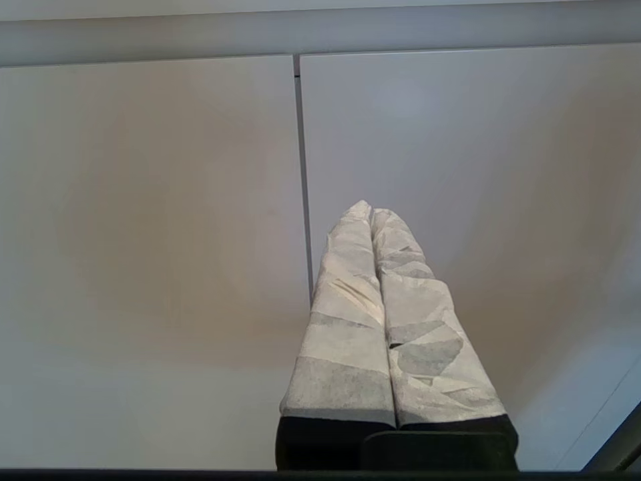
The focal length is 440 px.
**Question:** Nearer to camera: the beige cabinet doors at pixel column 138, row 234, or the spot at column 164, row 40?
**Answer:** spot at column 164, row 40

**Question:** What's the camera's distance to the spot at column 133, row 379, in inches? Leave out the unit.
**Answer:** 19.7

**Question:** How far is the beige cabinet doors at pixel column 138, row 234 away from the spot at column 164, row 40, in inches? Leave out the unit.
**Answer:** 6.5

